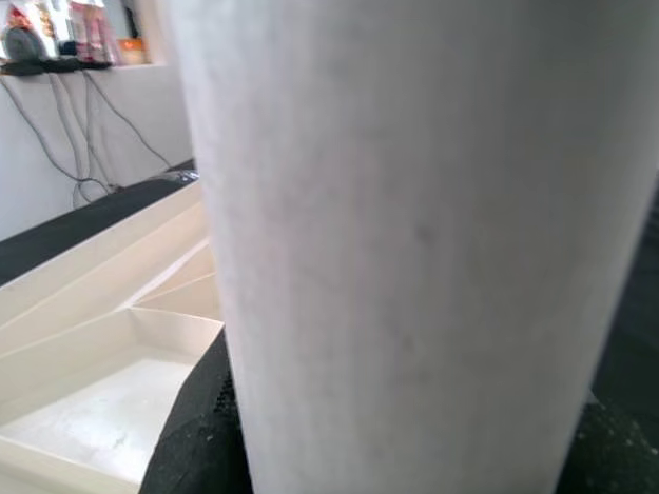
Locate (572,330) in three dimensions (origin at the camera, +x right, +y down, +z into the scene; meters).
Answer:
(0.033, 0.011, 0.058)

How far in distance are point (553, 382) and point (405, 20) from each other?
0.167 ft

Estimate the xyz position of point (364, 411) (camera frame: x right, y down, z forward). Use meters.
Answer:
(0.005, 0.023, 0.060)

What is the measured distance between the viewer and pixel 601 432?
6.5 cm

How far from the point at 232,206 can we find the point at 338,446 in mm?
38

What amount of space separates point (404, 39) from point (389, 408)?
0.05 metres

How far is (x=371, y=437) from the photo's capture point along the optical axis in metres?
0.06

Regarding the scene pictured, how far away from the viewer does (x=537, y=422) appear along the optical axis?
61mm

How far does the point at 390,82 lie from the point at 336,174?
1.2 cm

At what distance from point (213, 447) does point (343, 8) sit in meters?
0.06

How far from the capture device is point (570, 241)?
0.173 ft

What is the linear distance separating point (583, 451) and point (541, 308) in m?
0.03

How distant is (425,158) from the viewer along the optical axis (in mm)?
49

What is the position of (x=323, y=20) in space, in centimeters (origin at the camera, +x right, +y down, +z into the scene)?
(-0.1, -2.5, 4.7)

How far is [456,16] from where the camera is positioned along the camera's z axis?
0.04 metres

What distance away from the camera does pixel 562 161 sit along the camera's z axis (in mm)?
49

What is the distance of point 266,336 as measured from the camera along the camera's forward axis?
0.06m

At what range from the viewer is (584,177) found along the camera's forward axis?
1.99 inches
